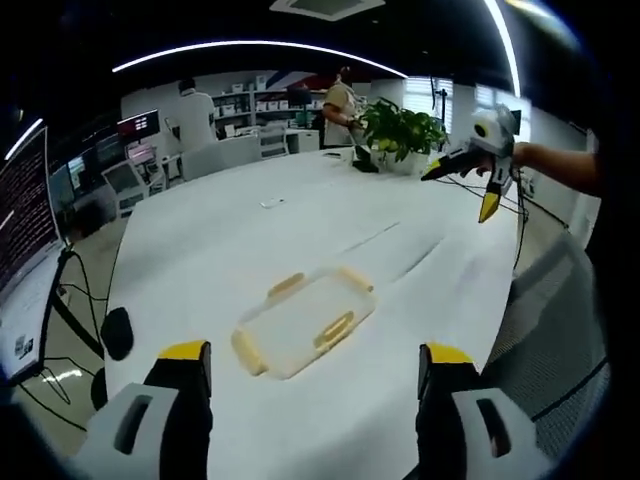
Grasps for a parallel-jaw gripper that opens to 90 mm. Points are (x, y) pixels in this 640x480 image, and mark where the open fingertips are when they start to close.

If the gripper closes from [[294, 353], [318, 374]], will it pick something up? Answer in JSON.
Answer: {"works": false, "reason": "misses"}

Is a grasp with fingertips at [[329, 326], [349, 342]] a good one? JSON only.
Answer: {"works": true}

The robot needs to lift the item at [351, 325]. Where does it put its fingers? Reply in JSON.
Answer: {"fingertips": [[305, 355], [360, 317]]}

